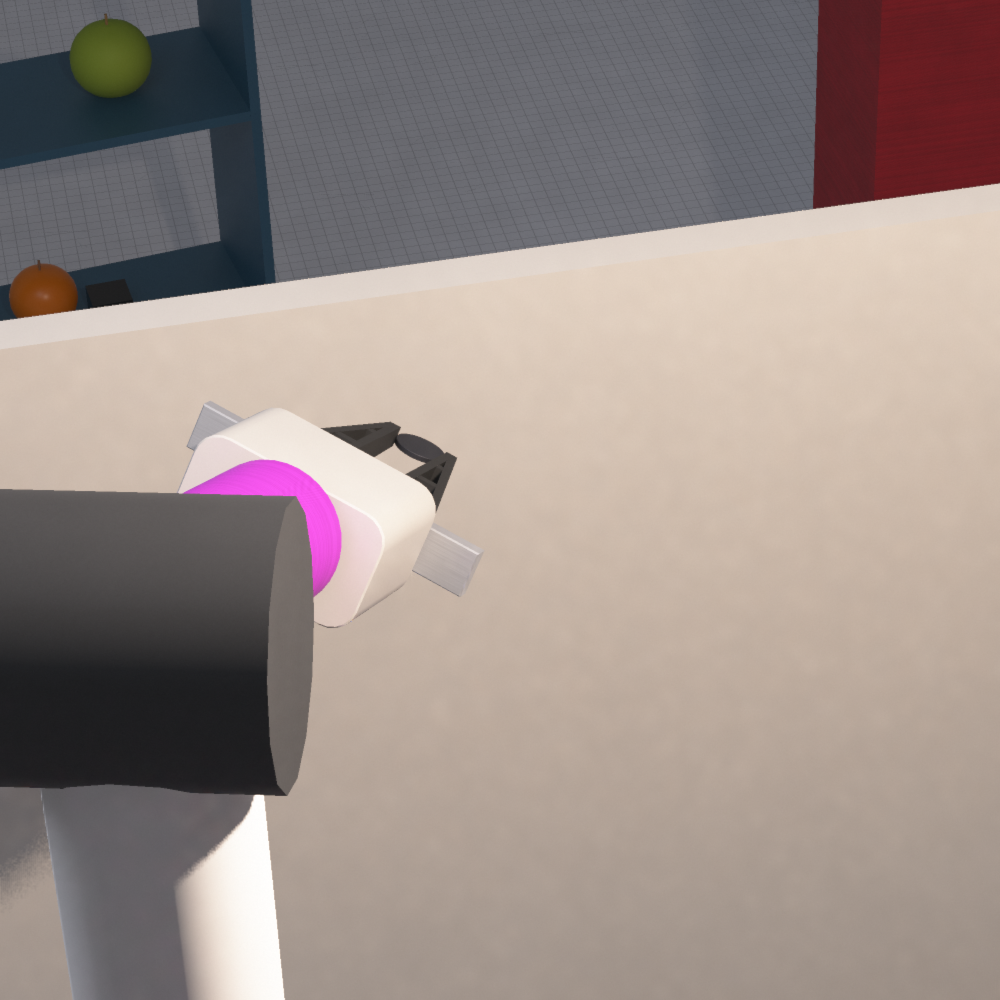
> please estimate depth for the coin at [417, 447]
[m] Return JSON.
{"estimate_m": 1.11}
> Find the depth of the point at [636, 187]. [m] Return JSON.
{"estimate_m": 3.62}
> depth of the point at [332, 611]
[m] Return JSON.
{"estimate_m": 0.99}
> Tell me how far into the scene the point at [634, 105] sits, measured from the camera. [m] Return JSON.
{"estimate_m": 3.78}
> whether the point at [69, 572] is farther from the viewer than the point at [293, 965]
Return JSON.
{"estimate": false}
> How far would I have to move to get from the point at [332, 611] to the point at [634, 105] in a straight line? [m] Return JSON.
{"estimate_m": 2.84}
> Estimate the distance from the camera to the point at [284, 898]. [m] Return JSON.
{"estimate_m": 1.39}
